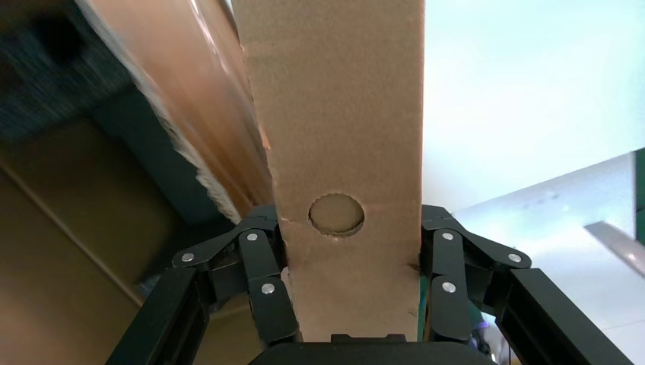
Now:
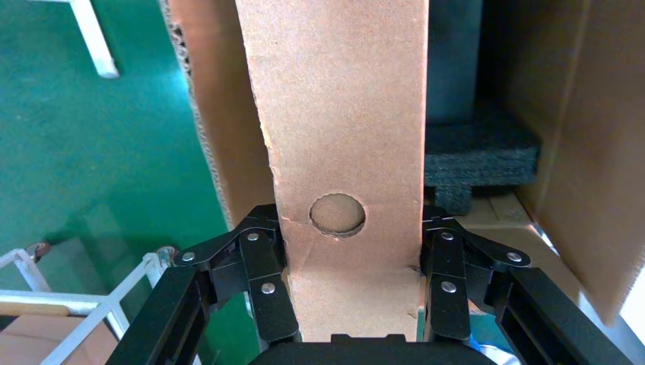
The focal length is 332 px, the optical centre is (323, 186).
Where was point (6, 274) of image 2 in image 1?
out of view
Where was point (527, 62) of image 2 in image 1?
hidden
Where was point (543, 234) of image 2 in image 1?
hidden
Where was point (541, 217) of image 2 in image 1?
hidden
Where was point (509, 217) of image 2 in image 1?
hidden
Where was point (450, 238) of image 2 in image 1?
on the gripper
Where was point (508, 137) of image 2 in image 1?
hidden
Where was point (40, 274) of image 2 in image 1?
out of view
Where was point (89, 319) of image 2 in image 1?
out of view
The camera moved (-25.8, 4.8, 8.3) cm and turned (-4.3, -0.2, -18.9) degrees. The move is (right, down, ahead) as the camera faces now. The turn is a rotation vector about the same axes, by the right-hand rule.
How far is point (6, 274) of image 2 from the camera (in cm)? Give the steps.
In image 1: out of view, so can't triangulate
Depth ≈ 147.7 cm
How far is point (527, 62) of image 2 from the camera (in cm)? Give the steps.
In image 1: hidden, so can't triangulate
Depth ≈ 37.6 cm
